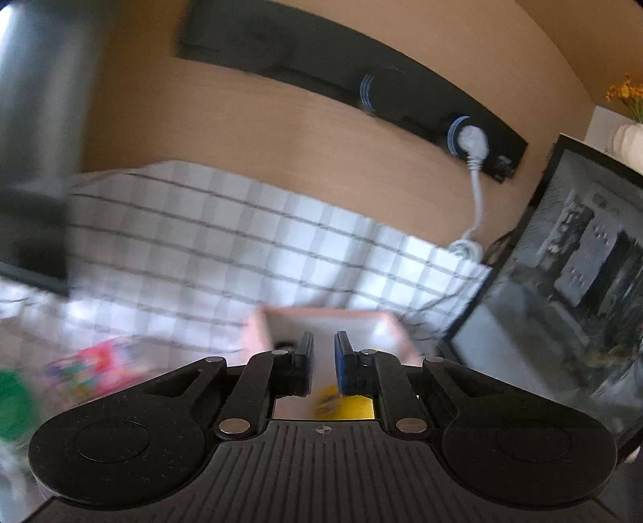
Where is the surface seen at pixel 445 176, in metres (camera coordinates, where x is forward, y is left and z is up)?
(0.396, -0.175, 0.123)

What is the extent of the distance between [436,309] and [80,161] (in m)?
0.568

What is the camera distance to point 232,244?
1.169 ft

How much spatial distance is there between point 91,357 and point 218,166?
0.260 meters

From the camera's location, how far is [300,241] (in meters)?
0.381

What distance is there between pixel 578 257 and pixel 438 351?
0.922 ft

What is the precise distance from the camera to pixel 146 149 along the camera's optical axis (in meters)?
0.297

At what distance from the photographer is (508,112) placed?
336mm

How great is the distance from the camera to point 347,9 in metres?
0.251

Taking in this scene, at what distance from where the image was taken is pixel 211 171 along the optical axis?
331 mm

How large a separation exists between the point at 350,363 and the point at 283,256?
0.287 meters

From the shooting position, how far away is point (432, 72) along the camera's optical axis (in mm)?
295

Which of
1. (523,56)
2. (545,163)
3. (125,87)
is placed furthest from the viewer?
(545,163)

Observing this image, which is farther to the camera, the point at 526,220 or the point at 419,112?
the point at 526,220

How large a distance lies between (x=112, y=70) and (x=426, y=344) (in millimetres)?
612

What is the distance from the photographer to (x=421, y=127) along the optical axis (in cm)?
33.3

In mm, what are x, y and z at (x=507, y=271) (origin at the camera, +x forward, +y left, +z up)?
(392, -277, -16)

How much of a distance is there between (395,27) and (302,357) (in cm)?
36.3

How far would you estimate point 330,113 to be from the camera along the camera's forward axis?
12.84 inches

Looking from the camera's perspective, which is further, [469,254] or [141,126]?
[469,254]

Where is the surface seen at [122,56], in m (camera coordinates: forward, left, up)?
(0.229, 0.239, 0.243)

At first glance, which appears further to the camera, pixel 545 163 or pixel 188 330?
pixel 545 163

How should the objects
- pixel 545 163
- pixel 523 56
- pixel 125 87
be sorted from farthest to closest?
pixel 545 163 > pixel 523 56 > pixel 125 87
